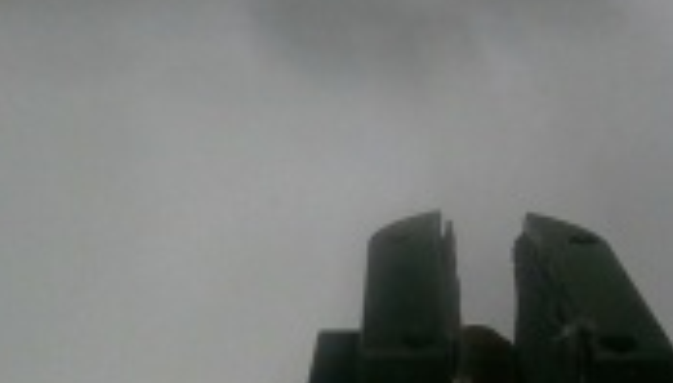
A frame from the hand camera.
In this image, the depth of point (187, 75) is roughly 17 cm.
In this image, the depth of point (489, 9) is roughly 17 cm.
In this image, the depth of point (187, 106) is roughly 17 cm.
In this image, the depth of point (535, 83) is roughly 16 cm.
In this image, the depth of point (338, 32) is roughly 17 cm.
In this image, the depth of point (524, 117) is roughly 16 cm.
